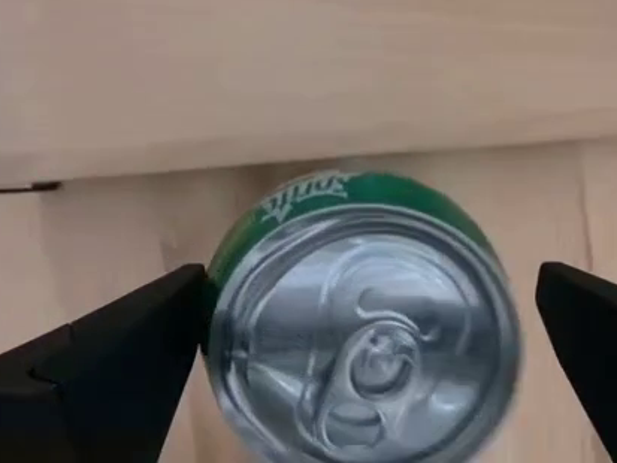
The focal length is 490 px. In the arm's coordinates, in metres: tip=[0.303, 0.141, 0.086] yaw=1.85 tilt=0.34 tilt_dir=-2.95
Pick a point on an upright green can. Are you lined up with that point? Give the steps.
Upright green can: pixel (359, 320)
Where the gripper would land: (379, 279)
Error right in the picture: about -0.006 m
Error up in the picture: about -0.006 m
Picture right, in the arm's axes = (cos(yaw), sin(yaw)) = (cos(1.85), sin(1.85)) = (-0.276, 0.961)
Picture up, in the arm's axes = (-sin(yaw), cos(yaw)) = (-0.961, -0.276)
Move = error right * picture right + error up * picture up = -0.006 * (-0.276, 0.961) + (-0.006) * (-0.961, -0.276) = (0.007, -0.004) m
Goal = tip + move = (0.303, 0.141) + (0.007, -0.004) = (0.310, 0.137) m
Distance to move = sqrt(0.007^2 + (-0.004)^2) = 0.008 m
Lined up (within 0.02 m)? 0.008 < 0.02, so yes
